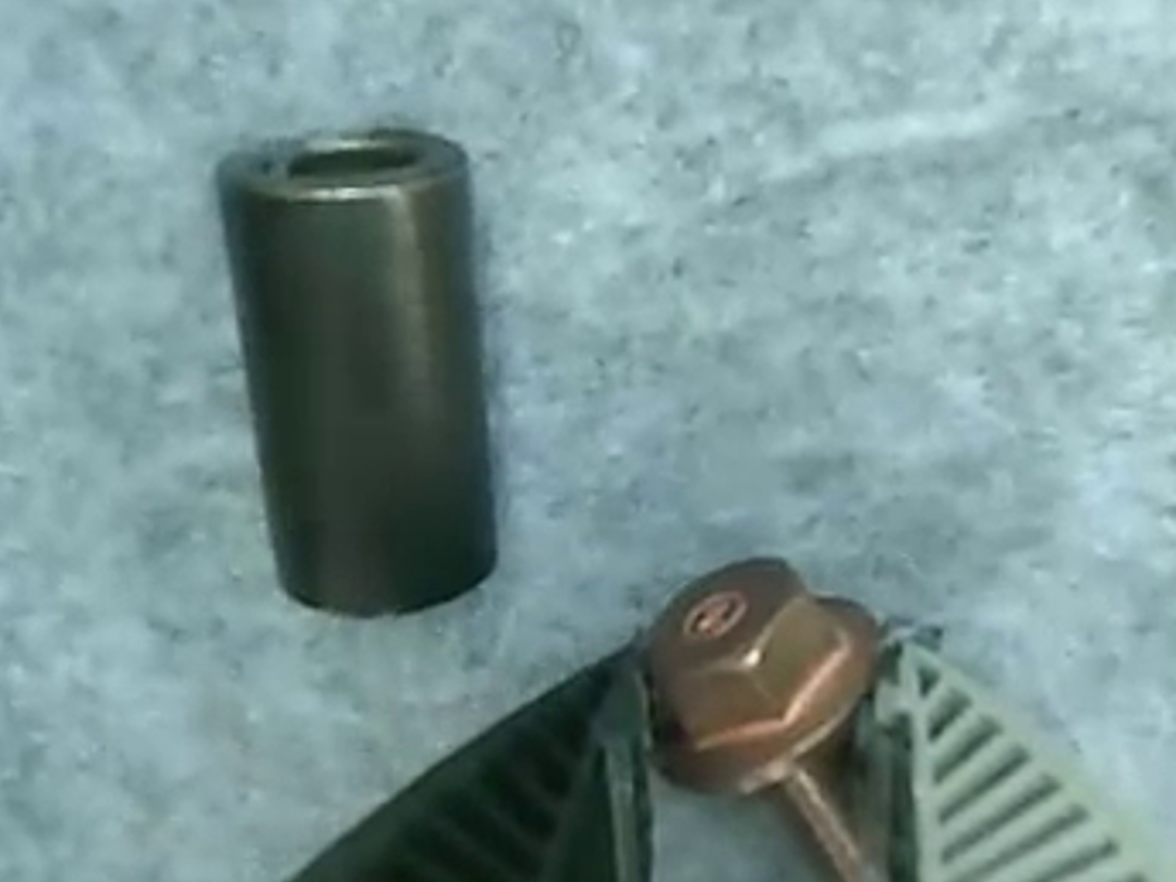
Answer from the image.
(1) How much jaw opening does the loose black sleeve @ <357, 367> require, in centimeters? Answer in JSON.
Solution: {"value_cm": 1.8}
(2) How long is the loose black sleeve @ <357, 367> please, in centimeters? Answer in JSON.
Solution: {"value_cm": 3.6}
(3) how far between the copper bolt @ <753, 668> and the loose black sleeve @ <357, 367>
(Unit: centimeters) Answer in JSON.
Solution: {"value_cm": 3.6}
